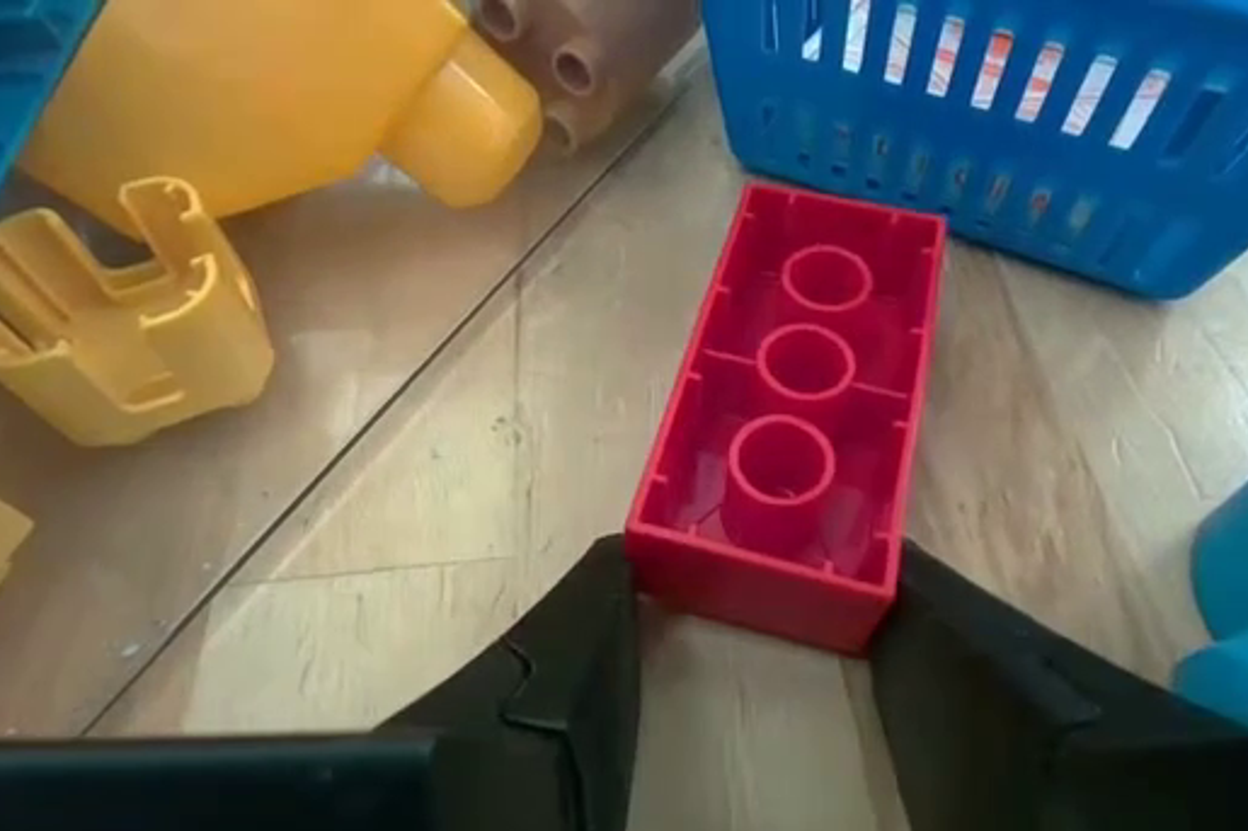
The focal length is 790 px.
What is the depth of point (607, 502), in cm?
12.0
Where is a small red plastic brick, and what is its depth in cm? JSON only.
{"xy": [766, 517], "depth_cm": 9.7}
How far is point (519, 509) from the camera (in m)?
0.119
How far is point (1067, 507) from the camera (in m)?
0.120
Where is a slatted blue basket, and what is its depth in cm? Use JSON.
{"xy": [1123, 182], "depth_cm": 12.1}
